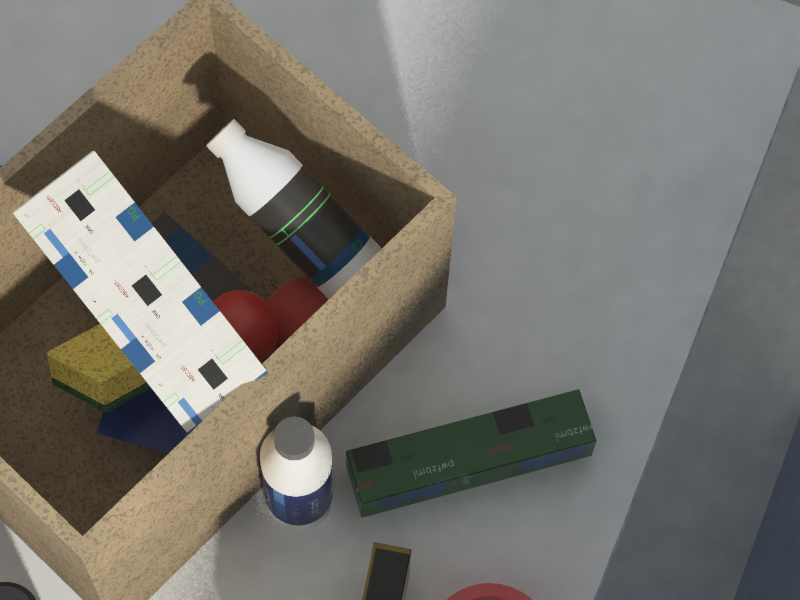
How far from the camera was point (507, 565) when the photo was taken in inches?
67.29

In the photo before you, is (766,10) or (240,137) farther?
(766,10)

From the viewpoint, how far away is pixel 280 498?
1.64 m

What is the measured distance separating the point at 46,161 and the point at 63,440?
0.25m

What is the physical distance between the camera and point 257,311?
163.1 cm

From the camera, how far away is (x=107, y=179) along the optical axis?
1.50 metres

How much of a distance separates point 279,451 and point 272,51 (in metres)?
0.30

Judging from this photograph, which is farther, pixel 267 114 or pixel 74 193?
pixel 267 114

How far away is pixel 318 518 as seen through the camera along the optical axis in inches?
67.04

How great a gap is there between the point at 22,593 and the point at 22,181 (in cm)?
30.6

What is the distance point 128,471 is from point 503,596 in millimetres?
321

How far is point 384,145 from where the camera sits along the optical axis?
1.60m

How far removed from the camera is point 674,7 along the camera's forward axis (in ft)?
6.24

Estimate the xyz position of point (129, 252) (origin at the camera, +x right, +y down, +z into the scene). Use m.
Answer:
(-0.190, -0.033, 1.511)

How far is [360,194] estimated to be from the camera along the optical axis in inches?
67.18

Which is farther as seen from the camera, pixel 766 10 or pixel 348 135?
pixel 766 10

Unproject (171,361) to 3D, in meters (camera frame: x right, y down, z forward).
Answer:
(-0.162, 0.044, 1.521)
